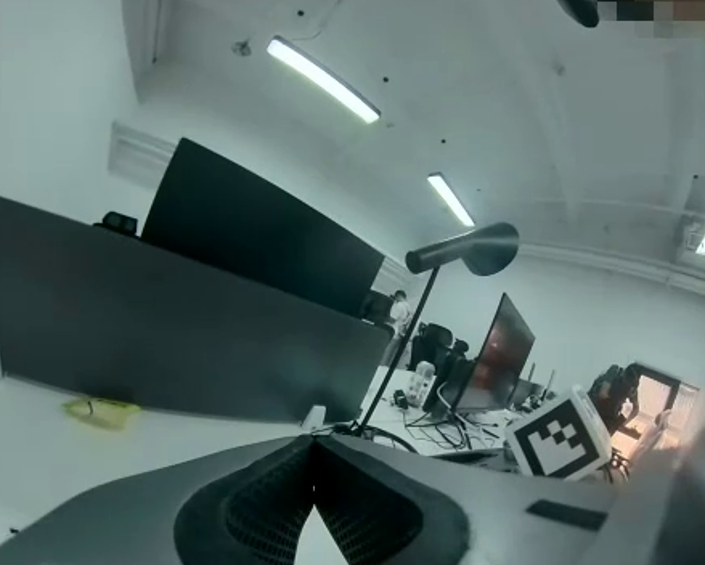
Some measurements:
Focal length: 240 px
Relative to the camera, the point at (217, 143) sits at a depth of 2.58 metres.
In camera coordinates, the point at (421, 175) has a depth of 3.74 metres.
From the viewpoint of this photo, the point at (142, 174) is 2.25 metres away.
